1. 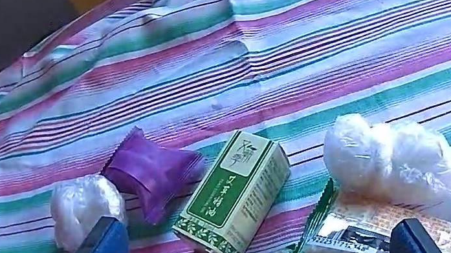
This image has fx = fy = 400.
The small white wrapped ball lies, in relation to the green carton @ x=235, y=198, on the left side of it in the image.
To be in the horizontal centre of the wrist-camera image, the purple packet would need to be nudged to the right.
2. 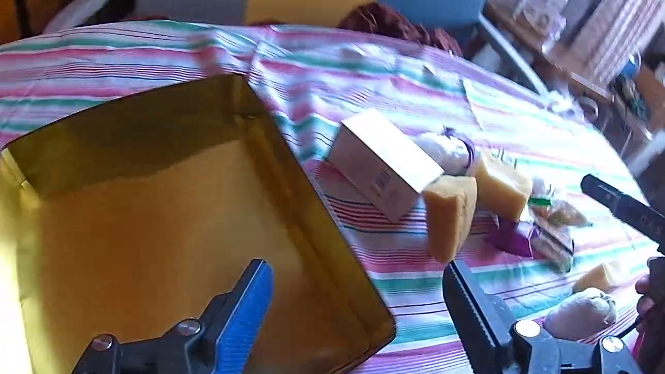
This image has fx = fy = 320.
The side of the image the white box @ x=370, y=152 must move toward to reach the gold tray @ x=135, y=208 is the left.
